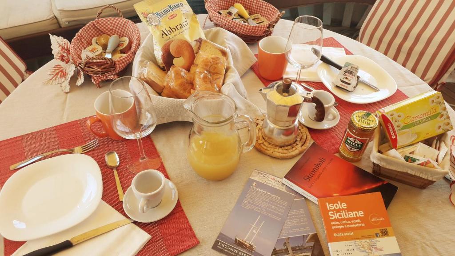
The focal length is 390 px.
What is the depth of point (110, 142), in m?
0.824
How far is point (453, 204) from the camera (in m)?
0.719
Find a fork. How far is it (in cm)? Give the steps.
Location: (72, 150)
Opposite edges: (9, 166), (98, 143)
Size in pixels = sqrt((98 - 9)^2 + (166 - 143)^2) = 92 px
Real size: about 19.0 cm
Distance = focal length * real size / size in pixels = 390 * 19.0 / 92 = 80.5 cm
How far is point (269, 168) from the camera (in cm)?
78.3
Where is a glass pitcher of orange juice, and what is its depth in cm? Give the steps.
Location: (215, 135)
Opposite edges: (212, 92), (220, 180)
Size in pixels = sqrt((220 - 212)^2 + (180 - 92)^2) = 88 px
Real size: about 16.2 cm
Distance = focal length * real size / size in pixels = 390 * 16.2 / 88 = 71.8 cm
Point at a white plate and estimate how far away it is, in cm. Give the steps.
Location: (362, 88)
Opposite edges: (317, 70), (396, 89)
Size in pixels = sqrt((396 - 317)^2 + (89 - 70)^2) = 81 px
Real size: about 19.8 cm
Distance = focal length * real size / size in pixels = 390 * 19.8 / 81 = 95.3 cm
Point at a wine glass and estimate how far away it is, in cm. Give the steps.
Location: (133, 116)
Opposite edges: (124, 76), (147, 168)
Size in pixels = sqrt((147 - 124)^2 + (168 - 76)^2) = 95 px
Real size: about 17.7 cm
Distance = focal length * real size / size in pixels = 390 * 17.7 / 95 = 72.7 cm
